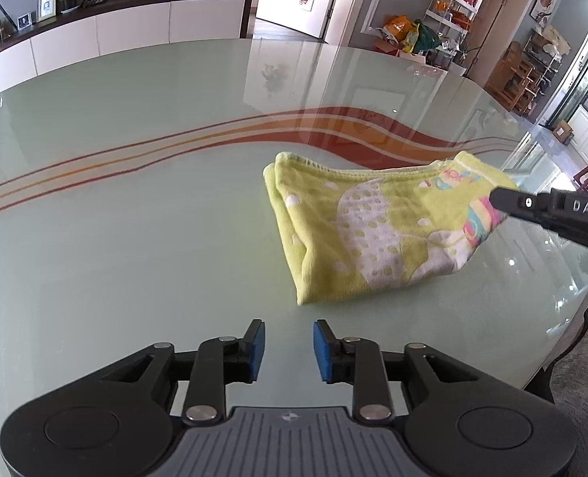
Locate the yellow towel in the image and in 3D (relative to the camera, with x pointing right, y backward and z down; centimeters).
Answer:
[370, 229], at (5.4, -20.7, -0.7)

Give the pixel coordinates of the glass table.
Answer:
(129, 205)

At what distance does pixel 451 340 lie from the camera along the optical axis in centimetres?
21.9

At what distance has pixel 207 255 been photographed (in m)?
0.220

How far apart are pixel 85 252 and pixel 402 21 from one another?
8.094 feet

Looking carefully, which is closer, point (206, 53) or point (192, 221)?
point (192, 221)

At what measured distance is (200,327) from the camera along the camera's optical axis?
18.7cm

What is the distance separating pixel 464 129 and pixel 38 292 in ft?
2.209

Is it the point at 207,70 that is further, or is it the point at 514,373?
the point at 207,70

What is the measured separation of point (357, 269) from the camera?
19.0 centimetres

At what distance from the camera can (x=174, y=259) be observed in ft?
0.693

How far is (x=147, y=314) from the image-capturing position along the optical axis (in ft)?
0.600

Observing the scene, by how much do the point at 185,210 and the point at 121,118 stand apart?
18.1 centimetres

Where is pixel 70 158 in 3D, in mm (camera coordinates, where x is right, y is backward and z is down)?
(-242, -247, -92)

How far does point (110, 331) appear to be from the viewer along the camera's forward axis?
0.553ft

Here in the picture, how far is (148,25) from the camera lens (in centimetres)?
105.6

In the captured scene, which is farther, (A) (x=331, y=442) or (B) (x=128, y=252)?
(B) (x=128, y=252)

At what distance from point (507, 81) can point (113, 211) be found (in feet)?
13.304

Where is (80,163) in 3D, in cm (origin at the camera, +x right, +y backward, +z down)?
(-22.3, -24.5, -8.2)
